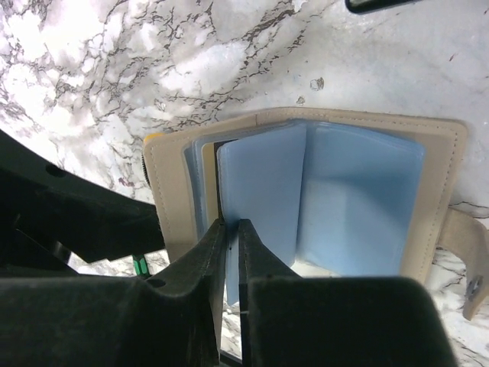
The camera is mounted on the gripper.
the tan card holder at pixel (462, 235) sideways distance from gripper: 10 cm to the right
